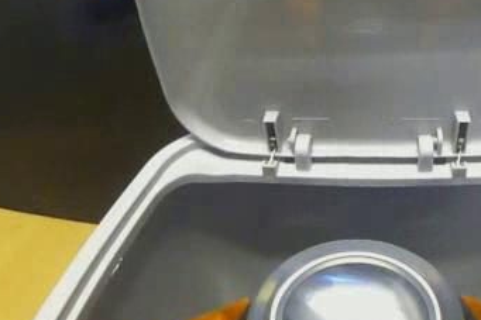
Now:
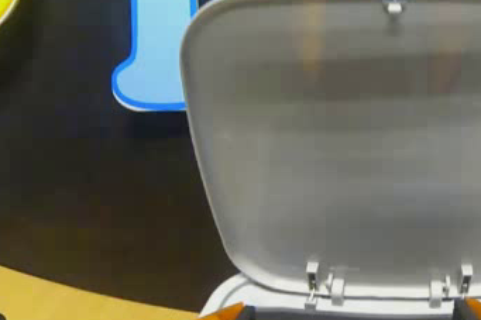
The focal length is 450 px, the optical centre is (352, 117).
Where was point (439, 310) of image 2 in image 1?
[429, 175]
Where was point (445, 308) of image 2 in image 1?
[437, 176]
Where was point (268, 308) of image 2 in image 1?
[219, 176]
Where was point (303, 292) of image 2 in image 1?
[262, 154]
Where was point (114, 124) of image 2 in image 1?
[70, 10]
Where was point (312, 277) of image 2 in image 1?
[271, 130]
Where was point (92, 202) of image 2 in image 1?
[52, 111]
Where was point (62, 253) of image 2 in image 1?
[28, 176]
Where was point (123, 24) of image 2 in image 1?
out of view
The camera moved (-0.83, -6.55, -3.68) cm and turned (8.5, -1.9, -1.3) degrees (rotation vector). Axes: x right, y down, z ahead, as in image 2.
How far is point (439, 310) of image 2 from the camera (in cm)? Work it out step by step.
Same point in image 1: (429, 175)
Lens distortion: too large to triangulate
Estimated depth ≈ 23.7 cm
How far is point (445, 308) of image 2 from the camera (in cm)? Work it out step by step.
Same point in image 1: (437, 176)
Lens distortion: too large to triangulate
Estimated depth ≈ 23.8 cm
